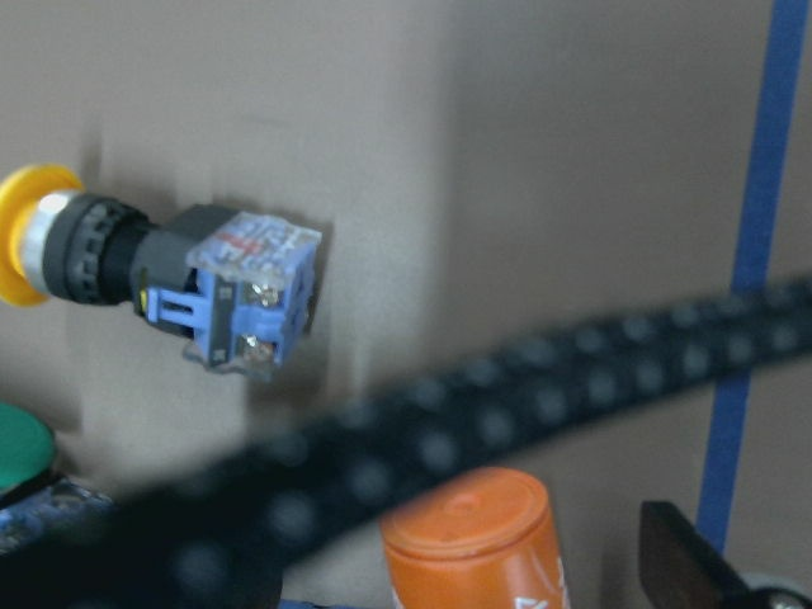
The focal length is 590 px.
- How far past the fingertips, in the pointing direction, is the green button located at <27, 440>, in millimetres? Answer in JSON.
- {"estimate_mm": 18}
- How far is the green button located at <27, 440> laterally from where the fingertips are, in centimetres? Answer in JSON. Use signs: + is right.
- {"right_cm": -12.8}
